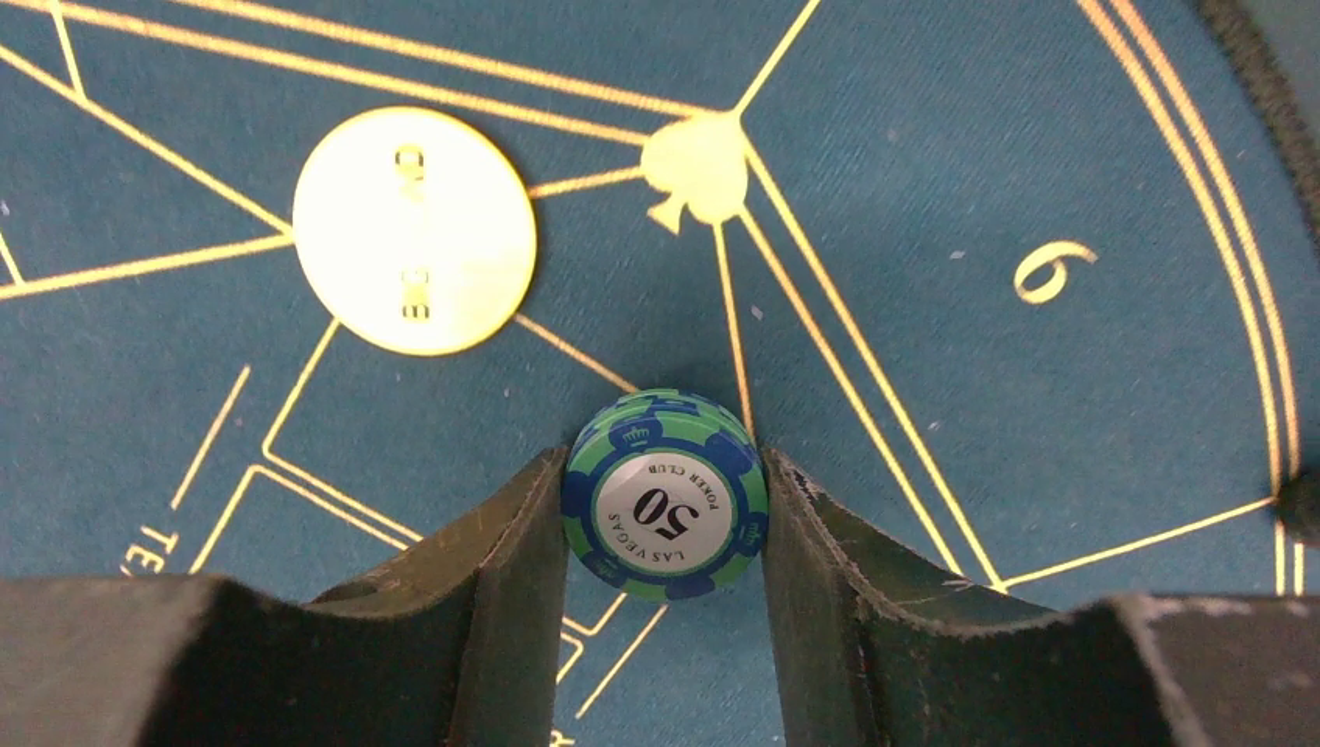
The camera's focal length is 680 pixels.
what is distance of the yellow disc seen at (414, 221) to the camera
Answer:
~13.3 centimeters
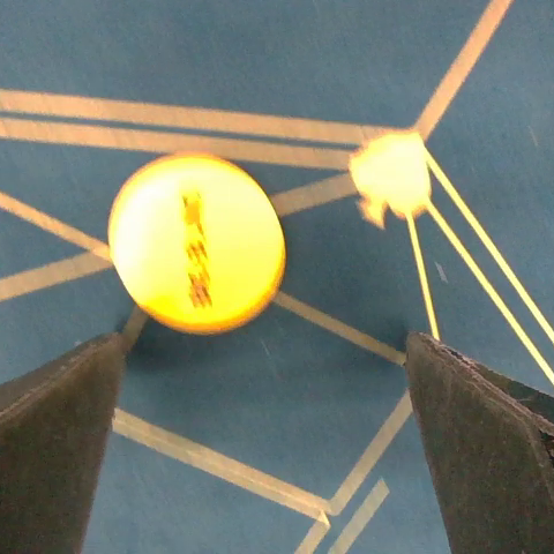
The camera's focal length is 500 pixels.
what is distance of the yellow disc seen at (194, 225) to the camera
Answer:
~13.8 centimeters
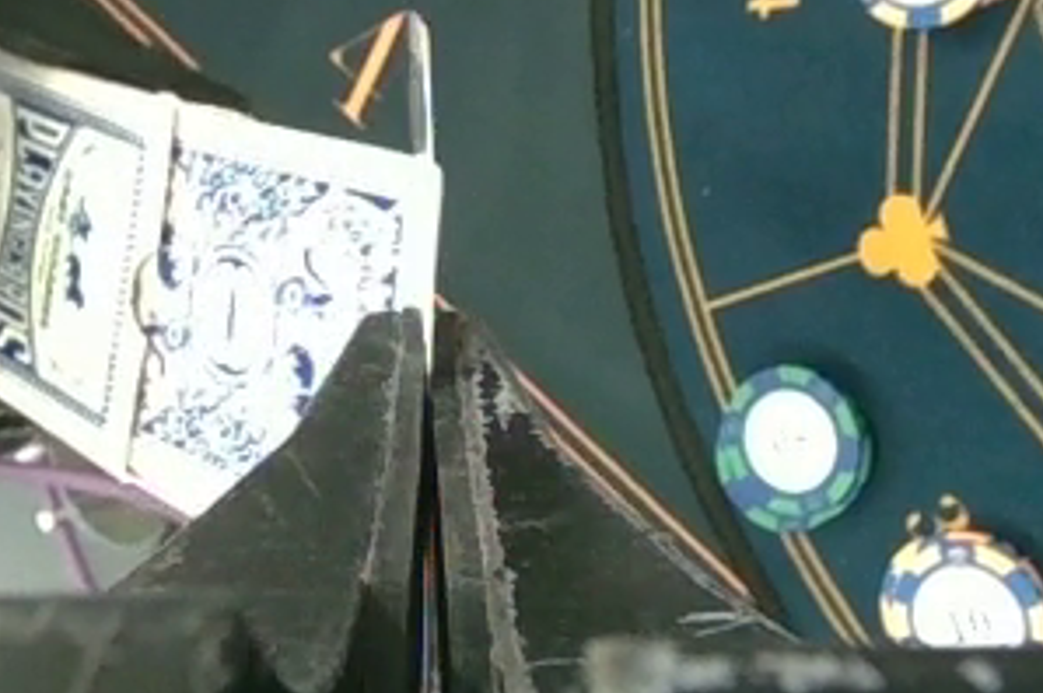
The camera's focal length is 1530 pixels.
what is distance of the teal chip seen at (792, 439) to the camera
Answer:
~40.8 centimeters
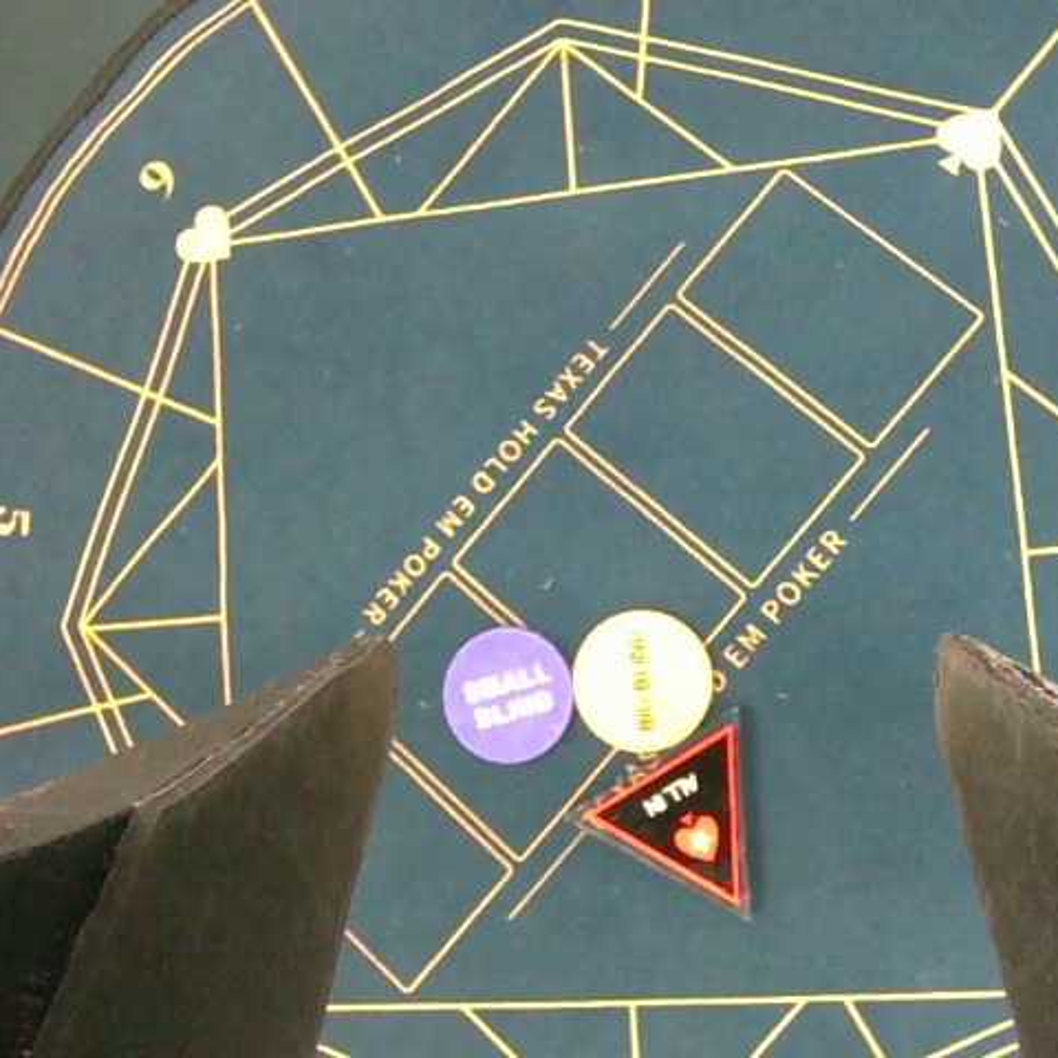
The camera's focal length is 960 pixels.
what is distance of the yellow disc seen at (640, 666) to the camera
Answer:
~33.1 centimeters
